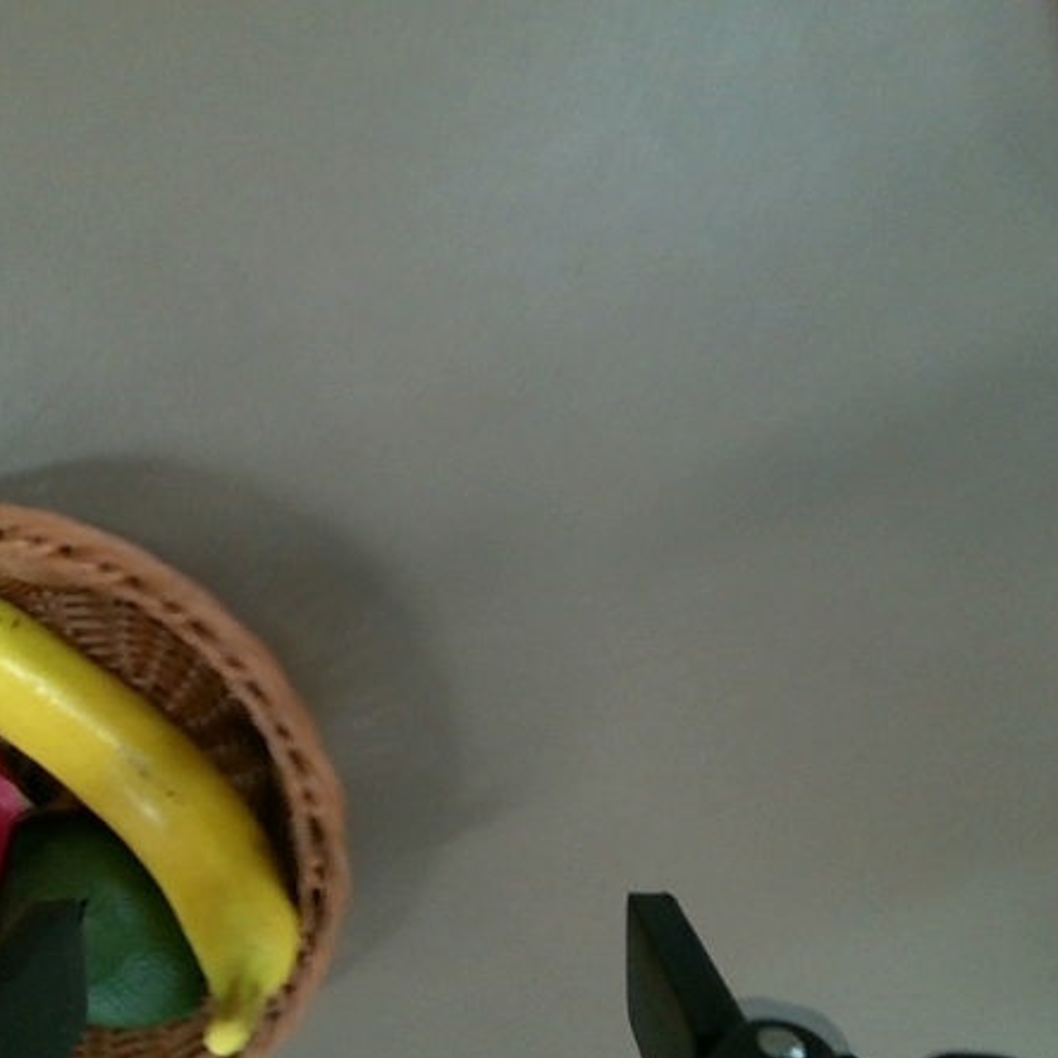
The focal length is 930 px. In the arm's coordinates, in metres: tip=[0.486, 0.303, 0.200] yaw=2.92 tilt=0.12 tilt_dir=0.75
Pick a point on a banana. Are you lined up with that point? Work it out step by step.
Banana: pixel (113, 765)
Spot straight below the gripper: (417, 622)
Error right in the picture ≈ -0.097 m
Error up in the picture ≈ -0.032 m
Picture right, in the arm's axes = (cos(yaw), sin(yaw)) = (cos(2.92), sin(2.92)) = (-0.976, 0.220)
Picture up, in the arm's axes = (-sin(yaw), cos(yaw)) = (-0.220, -0.976)
Move = error right * picture right + error up * picture up = -0.097 * (-0.976, 0.220) + (-0.032) * (-0.220, -0.976) = (0.102, 0.010) m
Target = tip + move = (0.486, 0.303) + (0.102, 0.010) = (0.588, 0.313) m
Distance to move = sqrt(0.102^2 + 0.010^2) = 0.102 m
Lined up (within 0.02 m)? 0.102 >= 0.02, so no
